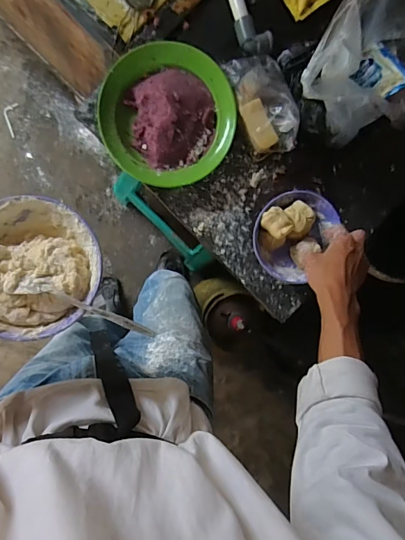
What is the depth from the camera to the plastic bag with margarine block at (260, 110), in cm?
63.9
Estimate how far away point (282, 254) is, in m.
0.63
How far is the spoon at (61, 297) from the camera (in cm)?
39.7
